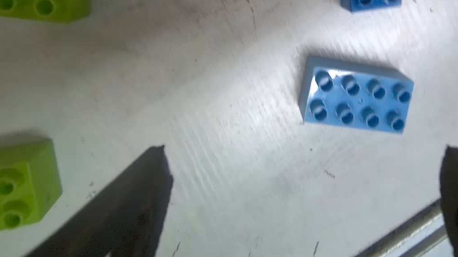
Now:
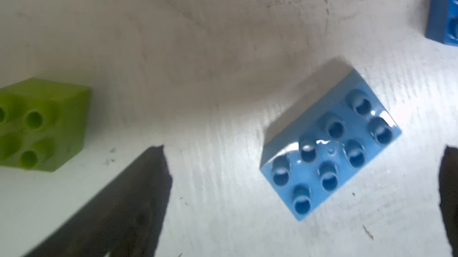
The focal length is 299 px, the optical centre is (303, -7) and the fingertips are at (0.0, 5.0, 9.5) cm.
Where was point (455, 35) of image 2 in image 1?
[358, 3]
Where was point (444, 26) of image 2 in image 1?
out of view
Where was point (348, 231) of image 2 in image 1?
[314, 178]
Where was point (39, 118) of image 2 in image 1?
[9, 183]
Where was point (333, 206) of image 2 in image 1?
[297, 164]
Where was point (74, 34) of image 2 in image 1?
[18, 99]
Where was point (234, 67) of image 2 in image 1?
[181, 81]
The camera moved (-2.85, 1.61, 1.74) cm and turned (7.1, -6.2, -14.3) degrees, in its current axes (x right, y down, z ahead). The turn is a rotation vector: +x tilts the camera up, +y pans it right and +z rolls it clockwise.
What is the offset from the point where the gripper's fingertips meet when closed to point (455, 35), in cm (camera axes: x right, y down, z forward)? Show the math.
In image 1: (358, 3)
Lens distortion: small
With the camera's turn undone = (358, 3) rotated by (-7.1, 6.2, 14.3) degrees = (384, 59)
Disparity in x = 384 − 455 = -71 px
Pixels from centre = 384 − 303 = 81 px
Depth = (focal length × move right − pixels from centre × move ahead) ÷ disparity = (299 × (-2.85) − 81 × 1.74) ÷ (-71) = (-852.15 − 140.94) ÷ (-71) = -993.09 ÷ (-71) = 14.0 cm
Right of the camera ≈ 7.1 cm
Down from the camera ≈ 1.8 cm
From the fingertips = (right, down, depth) − fingertips = (7.1, 1.8, 14.0) − (0.0, 5.0, 9.5) = (7.1, -3.2, 4.5) cm
Between the fingers? no
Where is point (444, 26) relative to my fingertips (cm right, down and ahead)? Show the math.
In image 1: out of view, so can't triangulate
Depth ≈ 14.5 cm
Right of the camera = (x − centre x) × depth ÷ focal length = (444 − 303) × 14.5 ÷ 299 = 6.8 cm
Down from the camera = (y − centre y) × depth ÷ focal length = (26 − (-7)) × 14.5 ÷ 299 = 1.6 cm
From the fingertips = (right, down, depth) − fingertips = (6.8, 1.6, 14.5) − (0.0, 5.0, 9.5) = (6.8, -3.4, 5.0) cm
Between the fingers? no
